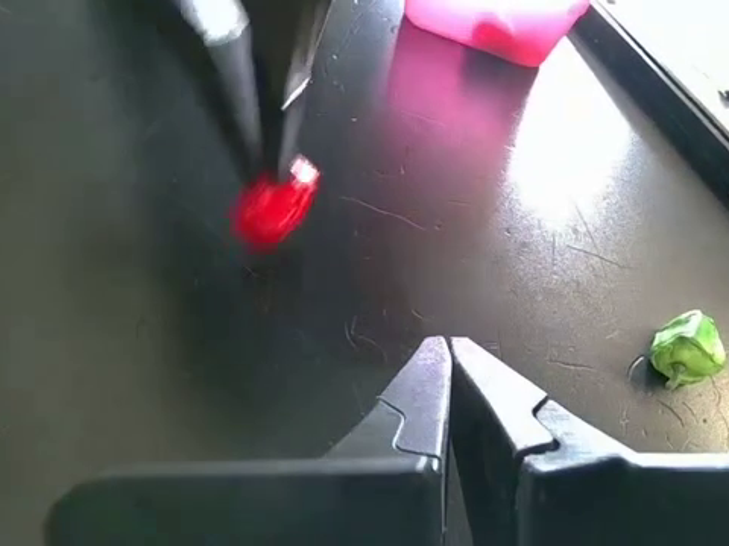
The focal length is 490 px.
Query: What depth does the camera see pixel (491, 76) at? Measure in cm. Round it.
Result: I'd say 34 centimeters.
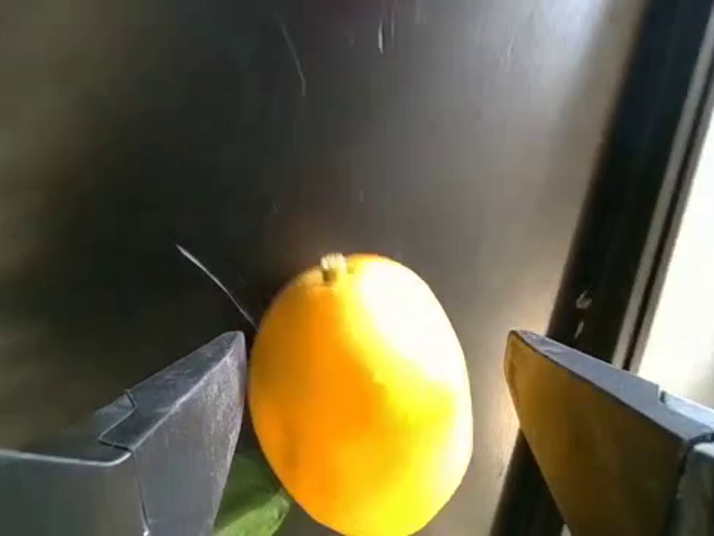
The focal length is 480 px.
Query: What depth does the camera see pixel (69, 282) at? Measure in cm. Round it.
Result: I'd say 12 centimeters.
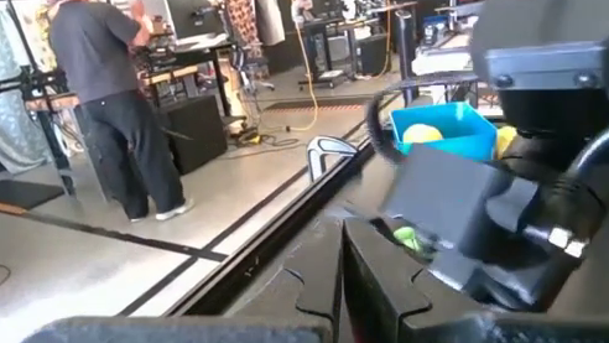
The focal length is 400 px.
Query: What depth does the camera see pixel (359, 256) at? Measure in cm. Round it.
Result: I'd say 8 centimeters.
